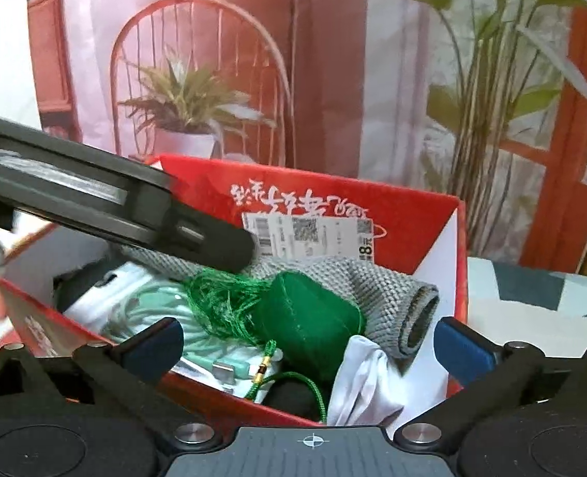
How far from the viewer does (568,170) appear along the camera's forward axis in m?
0.43

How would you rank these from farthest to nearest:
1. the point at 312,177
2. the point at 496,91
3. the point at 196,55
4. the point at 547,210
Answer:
the point at 196,55 > the point at 547,210 > the point at 496,91 > the point at 312,177

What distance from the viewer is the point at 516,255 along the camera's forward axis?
522 millimetres

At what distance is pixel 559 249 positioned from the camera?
19.22 inches

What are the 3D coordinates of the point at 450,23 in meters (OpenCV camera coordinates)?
(0.201, -0.277, 0.414)

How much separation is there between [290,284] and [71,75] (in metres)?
0.80

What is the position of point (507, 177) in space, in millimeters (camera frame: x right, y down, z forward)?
(299, -84, 481)

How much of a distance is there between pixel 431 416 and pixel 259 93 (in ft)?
1.90

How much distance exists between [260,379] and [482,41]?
467mm

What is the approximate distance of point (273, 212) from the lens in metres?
0.36

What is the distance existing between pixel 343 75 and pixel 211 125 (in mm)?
248

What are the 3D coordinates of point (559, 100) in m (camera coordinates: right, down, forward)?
(0.349, -0.181, 0.397)

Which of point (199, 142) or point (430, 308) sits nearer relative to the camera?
point (430, 308)

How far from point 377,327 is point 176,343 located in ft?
0.45

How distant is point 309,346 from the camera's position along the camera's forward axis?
0.21m

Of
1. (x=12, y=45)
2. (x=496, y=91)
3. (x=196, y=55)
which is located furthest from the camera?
(x=12, y=45)

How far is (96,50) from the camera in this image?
0.65 m

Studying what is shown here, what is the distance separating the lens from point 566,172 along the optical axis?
43.6 centimetres

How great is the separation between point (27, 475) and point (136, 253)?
268 millimetres

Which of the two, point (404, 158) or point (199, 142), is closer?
point (404, 158)

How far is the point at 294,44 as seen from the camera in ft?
1.68

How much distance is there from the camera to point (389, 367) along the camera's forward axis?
0.21 m

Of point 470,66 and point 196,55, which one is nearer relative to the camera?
point 470,66
